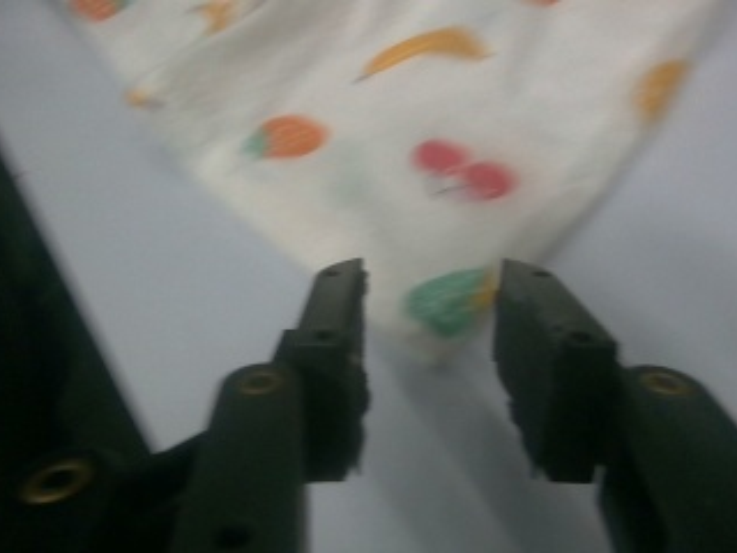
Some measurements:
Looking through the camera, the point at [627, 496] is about 5.9 cm away.
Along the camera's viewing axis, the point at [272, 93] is 19.1 cm out.
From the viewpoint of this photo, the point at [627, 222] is 13.9 cm away.
